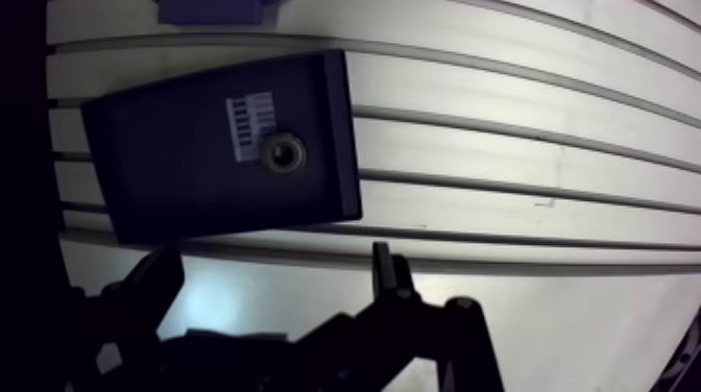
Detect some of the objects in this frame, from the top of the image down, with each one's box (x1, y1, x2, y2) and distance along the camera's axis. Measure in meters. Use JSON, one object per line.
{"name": "purple plastic box", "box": [82, 50, 362, 243], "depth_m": 0.302}
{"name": "round metal ring", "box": [261, 133, 307, 174], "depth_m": 0.300}

